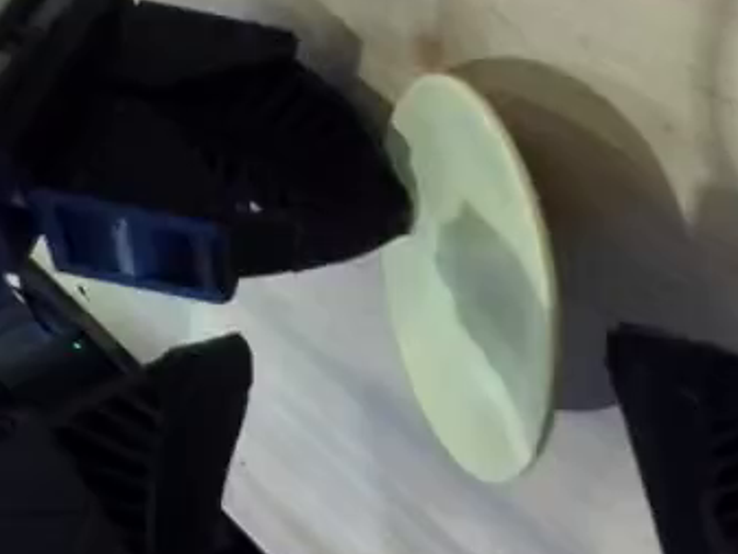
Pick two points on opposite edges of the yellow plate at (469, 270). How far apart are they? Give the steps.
True size ≈ 11.0 cm
Edges: (441, 74), (499, 479)
Size in pixels = √((499 - 441)² + (479 - 74)²) = 409 px
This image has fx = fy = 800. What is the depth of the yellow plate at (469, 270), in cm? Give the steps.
Depth = focal length · true size / size in pixels = 800 · 11.0 / 409 = 21.5 cm
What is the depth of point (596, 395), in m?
0.244
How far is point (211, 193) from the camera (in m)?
0.212
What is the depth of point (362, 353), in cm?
32.7
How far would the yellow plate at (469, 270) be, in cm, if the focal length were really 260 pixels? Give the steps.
Depth = focal length · true size / size in pixels = 260 · 11.0 / 409 = 7.0 cm
